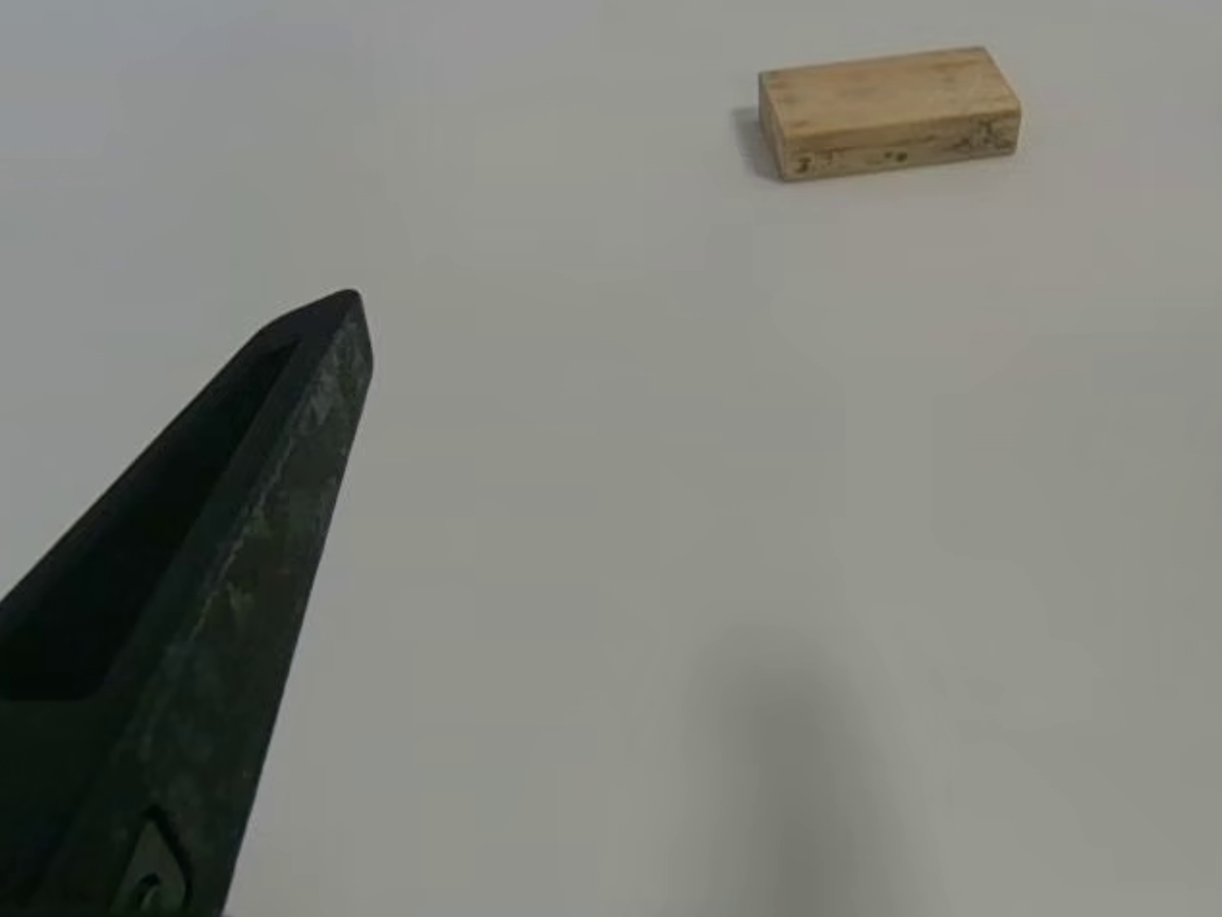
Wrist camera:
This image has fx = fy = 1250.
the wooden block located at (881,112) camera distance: 11.8 inches.
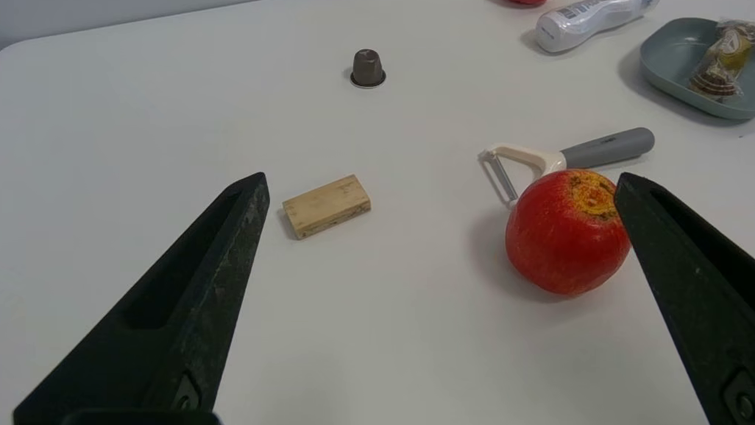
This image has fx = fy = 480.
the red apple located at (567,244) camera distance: 11.0 inches.
